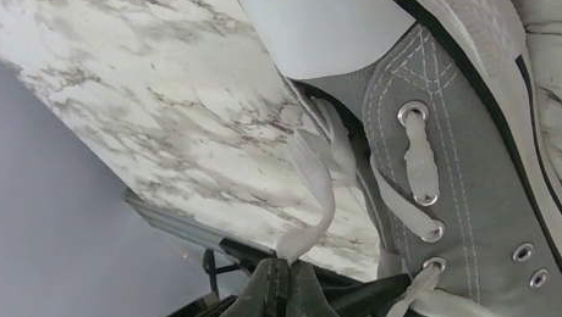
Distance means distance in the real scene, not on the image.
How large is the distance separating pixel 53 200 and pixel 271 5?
57.8 centimetres

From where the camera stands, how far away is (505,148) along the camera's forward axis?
0.171 m

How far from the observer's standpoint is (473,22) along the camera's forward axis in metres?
0.149

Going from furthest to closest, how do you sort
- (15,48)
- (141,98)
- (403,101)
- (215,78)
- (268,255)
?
1. (268,255)
2. (15,48)
3. (141,98)
4. (215,78)
5. (403,101)

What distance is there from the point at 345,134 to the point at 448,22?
5.5 centimetres

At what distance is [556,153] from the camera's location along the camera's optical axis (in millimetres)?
204

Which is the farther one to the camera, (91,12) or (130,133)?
(130,133)

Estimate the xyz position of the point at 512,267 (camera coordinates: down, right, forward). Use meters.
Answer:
(0.041, 0.087, 0.192)

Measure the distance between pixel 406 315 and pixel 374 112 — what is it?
3.20 inches

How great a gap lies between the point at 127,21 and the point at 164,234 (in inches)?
19.37

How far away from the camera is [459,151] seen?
0.551 feet

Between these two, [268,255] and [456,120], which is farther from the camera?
[268,255]

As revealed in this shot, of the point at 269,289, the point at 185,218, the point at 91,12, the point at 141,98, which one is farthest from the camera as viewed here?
the point at 185,218

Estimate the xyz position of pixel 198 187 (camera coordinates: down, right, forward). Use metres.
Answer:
(0.028, -0.077, 0.504)

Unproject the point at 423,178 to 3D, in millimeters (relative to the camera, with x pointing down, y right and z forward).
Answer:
(7, 47, 173)

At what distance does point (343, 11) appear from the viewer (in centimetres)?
15.0

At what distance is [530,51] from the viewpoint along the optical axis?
0.578ft

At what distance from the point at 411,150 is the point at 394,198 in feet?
0.069

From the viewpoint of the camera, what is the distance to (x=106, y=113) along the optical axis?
48.5 centimetres

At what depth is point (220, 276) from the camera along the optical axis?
653mm

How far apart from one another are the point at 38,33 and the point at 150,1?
18.0 cm

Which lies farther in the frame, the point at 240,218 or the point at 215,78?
the point at 240,218

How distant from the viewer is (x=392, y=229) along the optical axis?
194 mm
